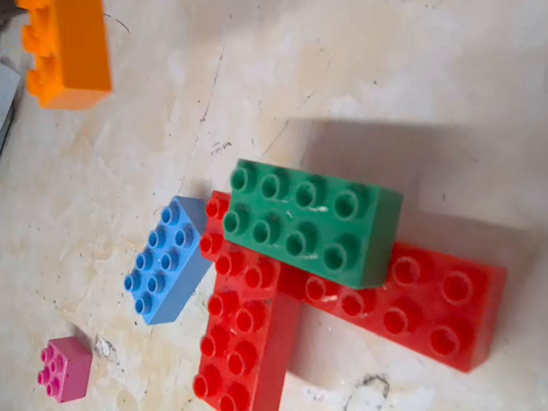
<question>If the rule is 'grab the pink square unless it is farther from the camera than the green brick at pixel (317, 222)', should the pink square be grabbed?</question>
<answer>no</answer>
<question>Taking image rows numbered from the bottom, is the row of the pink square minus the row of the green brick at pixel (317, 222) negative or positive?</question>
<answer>negative</answer>
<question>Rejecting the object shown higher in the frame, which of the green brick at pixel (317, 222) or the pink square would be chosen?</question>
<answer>the pink square</answer>
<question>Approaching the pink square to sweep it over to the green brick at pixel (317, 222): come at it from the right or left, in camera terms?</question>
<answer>left</answer>
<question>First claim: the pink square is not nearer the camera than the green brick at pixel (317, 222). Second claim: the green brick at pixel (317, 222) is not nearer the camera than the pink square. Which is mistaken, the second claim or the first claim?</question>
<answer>the second claim</answer>
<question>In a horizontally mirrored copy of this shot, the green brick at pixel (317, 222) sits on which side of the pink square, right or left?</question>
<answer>left</answer>
